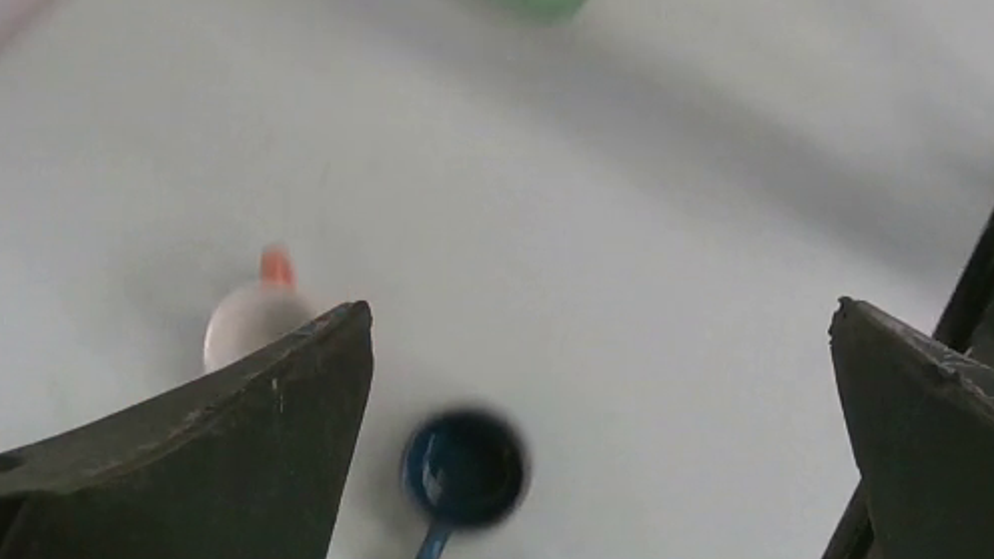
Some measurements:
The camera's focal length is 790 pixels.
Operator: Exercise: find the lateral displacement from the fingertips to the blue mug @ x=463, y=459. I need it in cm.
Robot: left: 9.7 cm
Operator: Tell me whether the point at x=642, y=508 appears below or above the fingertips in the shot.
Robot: below
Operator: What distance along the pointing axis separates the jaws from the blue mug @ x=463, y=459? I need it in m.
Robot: 0.135 m
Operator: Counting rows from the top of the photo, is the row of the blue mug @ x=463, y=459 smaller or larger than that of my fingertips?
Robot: larger
